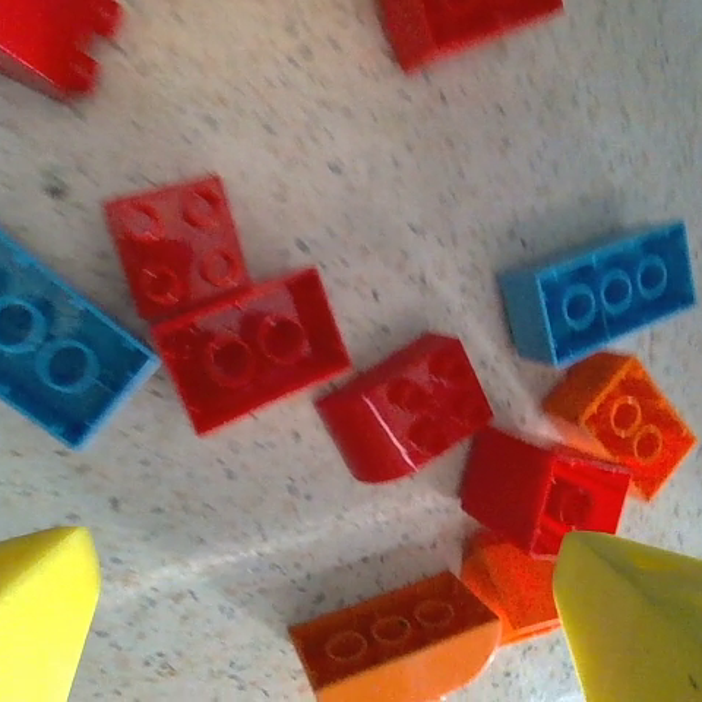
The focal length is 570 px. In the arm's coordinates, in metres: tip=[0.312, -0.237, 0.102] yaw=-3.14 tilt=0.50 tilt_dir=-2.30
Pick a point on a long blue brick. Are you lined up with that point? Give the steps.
Long blue brick: pixel (3, 334)
Going straight down, the gripper lands at: (227, 431)
Offset right in the picture ≈ -0.057 m
Offset up in the picture ≈ 0.033 m
Picture right, in the arm's axes = (cos(yaw), sin(yaw)) = (cos(-3.14), sin(-3.14)) = (-1.000, -0.002)
Picture up, in the arm's axes = (-sin(yaw), cos(yaw)) = (0.002, -1.000)
Move = offset right * picture right + offset up * picture up = -0.057 * (-1.000, -0.002) + 0.033 * (0.002, -1.000) = (0.057, -0.033) m
New position = tip + move = (0.312, -0.237) + (0.057, -0.033) = (0.369, -0.270) m
Distance to move = sqrt(0.057^2 + (-0.033)^2) = 0.066 m
Lined up (within 0.02 m)? 0.066 >= 0.02, so no
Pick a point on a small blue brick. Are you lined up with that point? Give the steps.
Small blue brick: pixel (600, 293)
Going straight down, the gripper lands at: (227, 431)
Offset right in the picture ≈ 0.121 m
Offset up in the picture ≈ 0.043 m
Picture right, in the arm's axes = (cos(yaw), sin(yaw)) = (cos(-3.14), sin(-3.14)) = (-1.000, -0.002)
Picture up, in the arm's axes = (-sin(yaw), cos(yaw)) = (0.002, -1.000)
Move = offset right * picture right + offset up * picture up = 0.121 * (-1.000, -0.002) + 0.043 * (0.002, -1.000) = (-0.121, -0.043) m
New position = tip + move = (0.312, -0.237) + (-0.121, -0.043) = (0.191, -0.280) m
Distance to move = sqrt((-0.121)^2 + (-0.043)^2) = 0.128 m
Lined up (within 0.02 m)? 0.128 >= 0.02, so no
